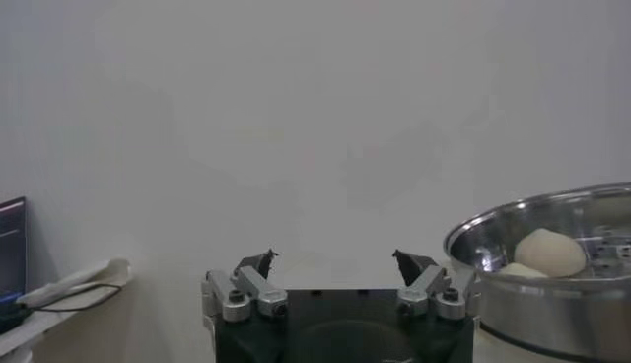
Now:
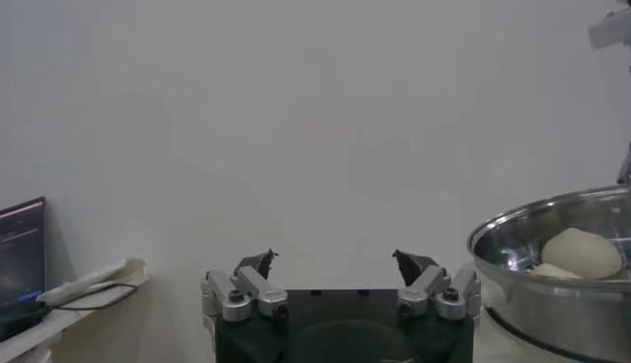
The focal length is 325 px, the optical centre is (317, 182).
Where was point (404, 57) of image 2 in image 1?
[387, 61]
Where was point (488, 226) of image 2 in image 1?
[464, 227]
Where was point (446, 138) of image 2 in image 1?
[427, 140]
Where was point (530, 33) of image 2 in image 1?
[508, 39]
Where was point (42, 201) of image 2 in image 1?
[23, 201]
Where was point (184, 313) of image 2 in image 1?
[169, 312]
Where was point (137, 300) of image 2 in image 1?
[121, 300]
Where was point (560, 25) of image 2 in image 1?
[536, 32]
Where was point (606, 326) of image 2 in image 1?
[563, 321]
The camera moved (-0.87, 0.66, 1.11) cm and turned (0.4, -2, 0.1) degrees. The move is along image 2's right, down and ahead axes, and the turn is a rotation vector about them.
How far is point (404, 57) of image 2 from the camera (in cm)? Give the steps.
In image 1: (387, 61)
Lens distortion: small
Corrected for the turn = (387, 61) rotated by (-0.4, 2, -0.1) degrees = (399, 62)
Parallax in x = 399 - 404 = -5 px, too small to triangulate
Depth ≈ 63.3 cm
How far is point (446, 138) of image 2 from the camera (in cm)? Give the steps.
In image 1: (427, 140)
Lens distortion: small
Corrected for the turn = (427, 140) rotated by (-0.4, 2, -0.1) degrees = (440, 142)
Parallax in x = 440 - 446 = -6 px, too small to triangulate
Depth ≈ 64.2 cm
